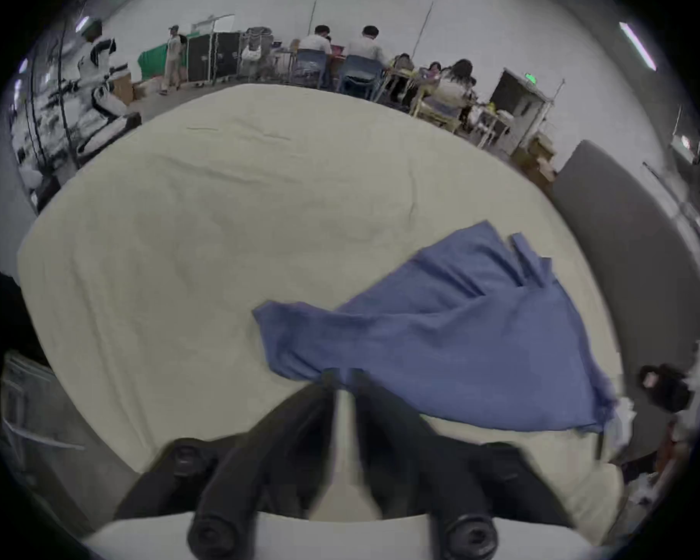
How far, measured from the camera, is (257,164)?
363 millimetres

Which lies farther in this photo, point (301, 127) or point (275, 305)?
point (301, 127)

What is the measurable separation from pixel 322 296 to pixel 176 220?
25.7 centimetres

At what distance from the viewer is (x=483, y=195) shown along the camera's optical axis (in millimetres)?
540

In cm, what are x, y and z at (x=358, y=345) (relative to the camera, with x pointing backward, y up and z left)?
(-21.4, -6.6, -0.9)

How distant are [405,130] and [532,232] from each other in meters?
0.603

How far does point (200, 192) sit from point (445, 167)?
64.8 cm

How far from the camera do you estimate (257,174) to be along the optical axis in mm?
346

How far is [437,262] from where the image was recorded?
0.292 m

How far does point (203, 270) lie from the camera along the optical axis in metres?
0.227

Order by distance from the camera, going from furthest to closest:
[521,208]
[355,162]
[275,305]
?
[521,208], [355,162], [275,305]

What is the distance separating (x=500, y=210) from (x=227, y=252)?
26.73 inches

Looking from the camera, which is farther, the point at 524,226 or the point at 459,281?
the point at 524,226

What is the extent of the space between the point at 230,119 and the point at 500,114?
3.271m

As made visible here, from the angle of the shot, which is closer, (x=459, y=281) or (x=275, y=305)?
(x=275, y=305)

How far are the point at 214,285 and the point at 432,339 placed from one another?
25.8 cm

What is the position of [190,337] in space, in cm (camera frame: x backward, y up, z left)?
(-18.3, -6.1, 16.6)

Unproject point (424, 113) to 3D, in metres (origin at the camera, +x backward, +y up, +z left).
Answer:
(-2.034, 2.012, -0.918)

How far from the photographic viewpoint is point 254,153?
0.387 m

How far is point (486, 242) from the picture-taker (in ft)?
1.151

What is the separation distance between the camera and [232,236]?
263 mm

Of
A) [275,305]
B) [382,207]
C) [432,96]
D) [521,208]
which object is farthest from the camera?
[432,96]

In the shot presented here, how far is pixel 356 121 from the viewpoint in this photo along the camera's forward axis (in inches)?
25.10
